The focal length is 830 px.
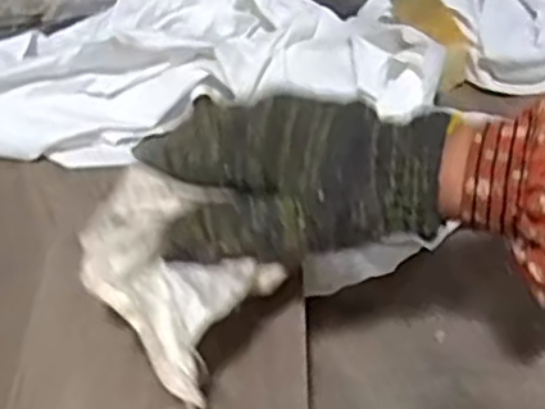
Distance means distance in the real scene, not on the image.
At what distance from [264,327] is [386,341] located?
101 mm

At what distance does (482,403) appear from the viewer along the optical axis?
0.447 metres

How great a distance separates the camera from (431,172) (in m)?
0.353

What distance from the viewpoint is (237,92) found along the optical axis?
61.8 cm

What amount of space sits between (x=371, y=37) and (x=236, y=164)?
29.6 centimetres

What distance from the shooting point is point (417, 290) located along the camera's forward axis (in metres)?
0.498

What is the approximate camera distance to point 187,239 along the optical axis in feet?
1.162

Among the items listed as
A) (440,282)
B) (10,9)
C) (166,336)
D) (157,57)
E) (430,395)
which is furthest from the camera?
(10,9)

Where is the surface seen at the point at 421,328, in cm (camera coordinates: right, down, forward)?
(8.8, 7.4, 48.6)

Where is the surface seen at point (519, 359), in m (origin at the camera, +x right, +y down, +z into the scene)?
(0.142, 0.089, 0.465)

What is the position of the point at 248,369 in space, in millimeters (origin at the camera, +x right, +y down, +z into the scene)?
(-11, 78, 397)

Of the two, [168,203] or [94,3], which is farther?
[94,3]

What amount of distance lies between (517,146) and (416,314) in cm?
16.9

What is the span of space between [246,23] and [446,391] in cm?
35.0

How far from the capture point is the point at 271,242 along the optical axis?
358 millimetres

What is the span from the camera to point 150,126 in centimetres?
62.8

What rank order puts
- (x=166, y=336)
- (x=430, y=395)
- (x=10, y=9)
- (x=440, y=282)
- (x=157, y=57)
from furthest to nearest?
(x=10, y=9)
(x=157, y=57)
(x=440, y=282)
(x=430, y=395)
(x=166, y=336)

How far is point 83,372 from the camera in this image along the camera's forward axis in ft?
1.387

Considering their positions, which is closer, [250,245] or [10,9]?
[250,245]

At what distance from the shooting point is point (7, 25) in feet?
2.270

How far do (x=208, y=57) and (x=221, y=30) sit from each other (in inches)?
2.11

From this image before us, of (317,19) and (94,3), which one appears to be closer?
(317,19)

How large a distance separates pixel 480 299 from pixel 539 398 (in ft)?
0.232
